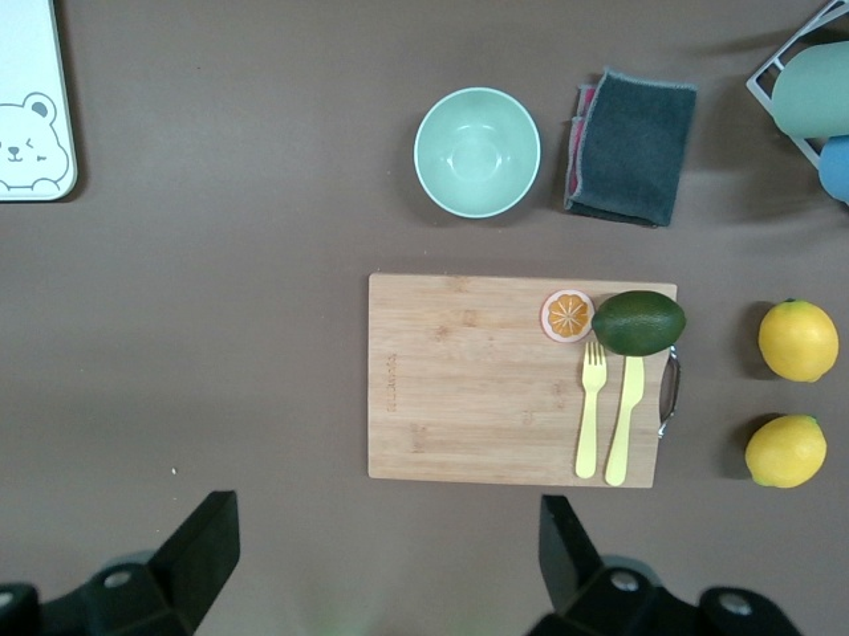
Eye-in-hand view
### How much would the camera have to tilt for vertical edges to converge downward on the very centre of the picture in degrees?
11

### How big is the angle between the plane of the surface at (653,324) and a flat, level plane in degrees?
8

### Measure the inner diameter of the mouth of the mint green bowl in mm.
107

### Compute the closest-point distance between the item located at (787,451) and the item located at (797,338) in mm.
44

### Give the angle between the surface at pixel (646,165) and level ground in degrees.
9

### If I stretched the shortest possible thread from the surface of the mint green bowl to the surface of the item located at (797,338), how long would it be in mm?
284

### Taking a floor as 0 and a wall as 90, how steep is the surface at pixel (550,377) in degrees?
1

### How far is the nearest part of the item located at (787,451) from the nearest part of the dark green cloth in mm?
242

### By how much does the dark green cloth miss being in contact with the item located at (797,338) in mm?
142

